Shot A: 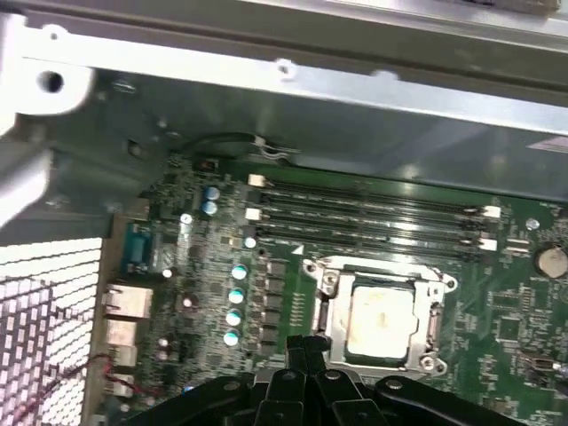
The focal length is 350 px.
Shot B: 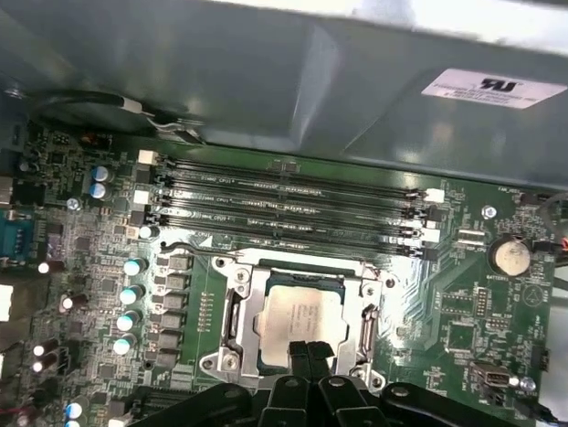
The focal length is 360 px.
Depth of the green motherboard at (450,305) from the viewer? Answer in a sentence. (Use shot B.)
From the look of it, the green motherboard at (450,305) is 20.3 cm from the camera.

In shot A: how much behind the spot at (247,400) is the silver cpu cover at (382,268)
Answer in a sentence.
Behind the spot at (247,400), at a greater camera distance, sits the silver cpu cover at (382,268), by 12.1 cm.

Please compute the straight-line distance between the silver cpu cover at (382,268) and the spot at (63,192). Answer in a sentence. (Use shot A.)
The segment joining the silver cpu cover at (382,268) and the spot at (63,192) has a length of 18.3 cm.

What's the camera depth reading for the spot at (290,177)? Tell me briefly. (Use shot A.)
The spot at (290,177) is at a depth of 22.6 cm.

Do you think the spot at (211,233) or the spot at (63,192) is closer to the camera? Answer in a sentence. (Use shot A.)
Of the spot at (211,233) and the spot at (63,192), the camera is closer to the spot at (63,192).

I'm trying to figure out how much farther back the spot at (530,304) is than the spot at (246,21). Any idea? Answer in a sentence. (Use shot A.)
The depth of the spot at (530,304) minus the depth of the spot at (246,21) comes out to 15.9 cm.

